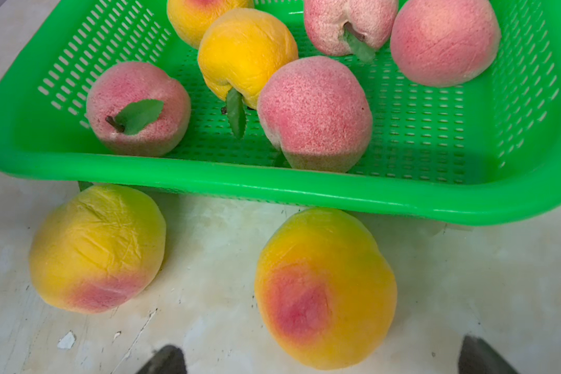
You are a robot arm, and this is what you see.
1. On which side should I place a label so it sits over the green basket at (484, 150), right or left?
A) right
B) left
A
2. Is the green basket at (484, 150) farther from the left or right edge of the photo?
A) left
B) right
A
